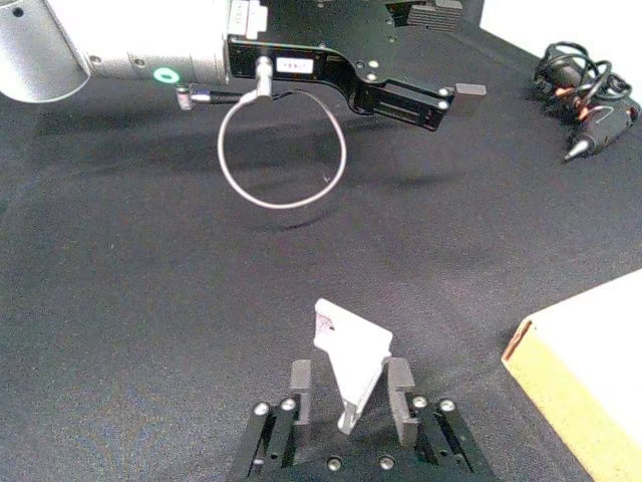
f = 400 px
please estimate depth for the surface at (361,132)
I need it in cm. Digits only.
37.2
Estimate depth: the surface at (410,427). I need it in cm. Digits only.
13.0
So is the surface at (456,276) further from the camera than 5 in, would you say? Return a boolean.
true
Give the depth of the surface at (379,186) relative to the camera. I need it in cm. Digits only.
31.5
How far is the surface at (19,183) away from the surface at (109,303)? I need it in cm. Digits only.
16.5
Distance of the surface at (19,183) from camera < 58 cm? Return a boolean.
true
